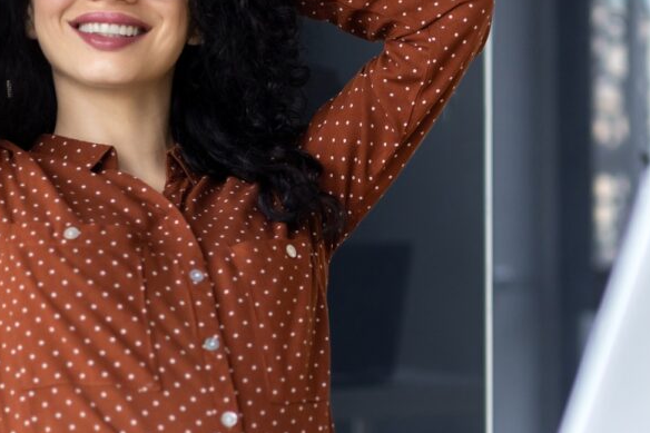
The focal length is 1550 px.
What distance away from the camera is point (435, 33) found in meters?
2.24

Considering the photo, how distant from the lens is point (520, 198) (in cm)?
391

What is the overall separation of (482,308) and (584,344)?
0.42m

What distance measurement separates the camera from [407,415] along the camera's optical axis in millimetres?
3757

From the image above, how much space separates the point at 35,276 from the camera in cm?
182

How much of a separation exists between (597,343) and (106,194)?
1301mm

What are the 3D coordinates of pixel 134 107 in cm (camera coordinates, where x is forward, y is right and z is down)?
(207, -25, -14)

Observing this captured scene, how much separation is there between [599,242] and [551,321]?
244 mm

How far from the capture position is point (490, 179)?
3.68 metres

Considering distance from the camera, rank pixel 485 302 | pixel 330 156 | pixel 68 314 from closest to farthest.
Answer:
pixel 68 314
pixel 330 156
pixel 485 302

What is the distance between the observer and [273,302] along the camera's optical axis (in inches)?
74.0

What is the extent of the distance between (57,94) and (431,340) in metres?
1.80

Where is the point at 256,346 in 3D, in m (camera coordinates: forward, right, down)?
(1.84, -0.08, 0.15)

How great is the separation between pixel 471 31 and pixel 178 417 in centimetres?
83

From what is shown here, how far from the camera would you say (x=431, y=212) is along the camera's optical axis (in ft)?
12.4

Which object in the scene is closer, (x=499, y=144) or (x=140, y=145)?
(x=140, y=145)

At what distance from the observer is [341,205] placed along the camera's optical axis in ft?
6.85

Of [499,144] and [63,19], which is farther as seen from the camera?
[499,144]

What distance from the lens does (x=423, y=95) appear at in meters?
2.21

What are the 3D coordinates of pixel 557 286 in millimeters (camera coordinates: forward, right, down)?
(3960, 597, 180)

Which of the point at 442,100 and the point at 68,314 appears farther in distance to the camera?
the point at 442,100

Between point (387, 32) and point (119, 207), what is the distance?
57cm

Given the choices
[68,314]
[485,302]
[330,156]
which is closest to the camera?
[68,314]
